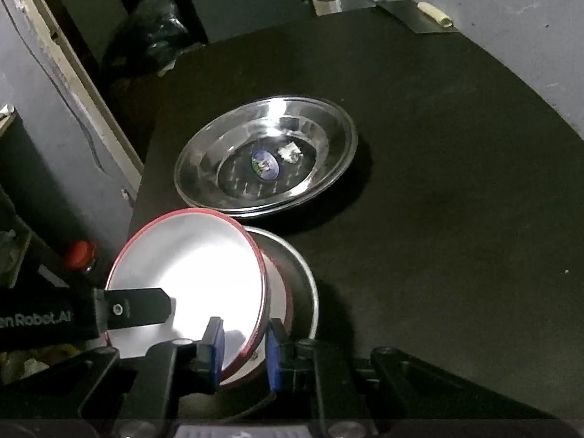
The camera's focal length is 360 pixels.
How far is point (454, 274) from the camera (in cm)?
21.2
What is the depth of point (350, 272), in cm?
24.2
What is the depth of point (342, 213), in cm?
27.6
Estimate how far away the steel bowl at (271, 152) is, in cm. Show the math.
Physical size ≈ 16.4 cm
Edge pixels: (176, 186), (354, 127)
Apparent size = √((354 - 176)² + (186 - 127)²) = 188 px
Distance = focal length × physical size / apparent size = 360 × 16.4 / 188 = 31.4 cm
